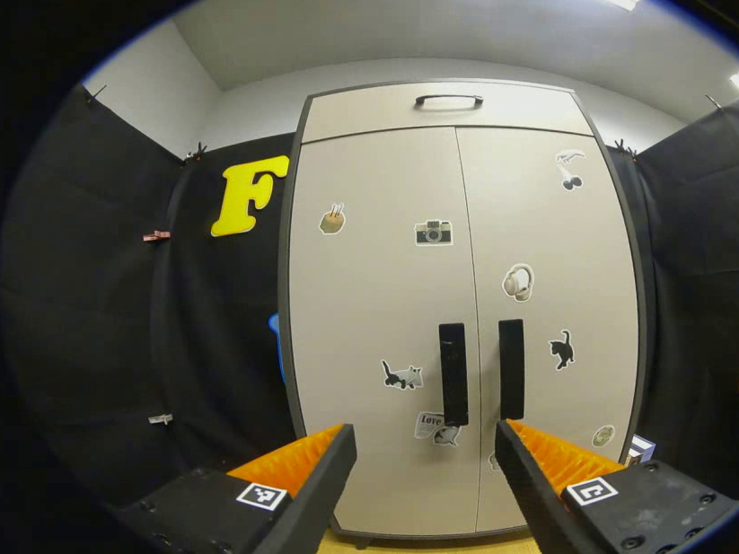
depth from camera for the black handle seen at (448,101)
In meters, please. 0.416 meters
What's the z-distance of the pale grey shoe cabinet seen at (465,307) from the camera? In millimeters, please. 342 millimeters
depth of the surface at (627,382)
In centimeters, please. 25.8 centimeters
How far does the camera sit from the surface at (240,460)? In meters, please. 0.751 meters
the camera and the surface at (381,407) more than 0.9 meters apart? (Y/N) N
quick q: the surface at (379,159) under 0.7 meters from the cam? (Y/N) Y
